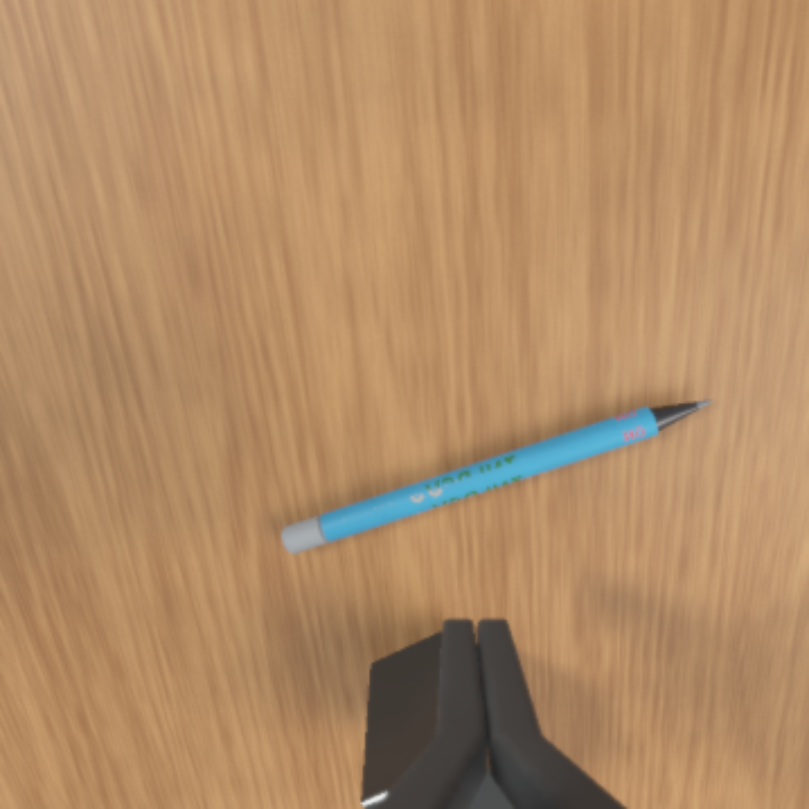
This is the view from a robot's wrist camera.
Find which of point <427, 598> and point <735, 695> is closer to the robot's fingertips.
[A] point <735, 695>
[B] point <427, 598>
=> [B] point <427, 598>
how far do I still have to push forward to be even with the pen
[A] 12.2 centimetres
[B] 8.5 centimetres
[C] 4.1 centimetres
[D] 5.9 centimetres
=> [C] 4.1 centimetres
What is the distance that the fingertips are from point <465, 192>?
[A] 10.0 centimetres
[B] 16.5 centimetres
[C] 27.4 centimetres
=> [A] 10.0 centimetres
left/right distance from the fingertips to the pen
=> right: 0.6 centimetres
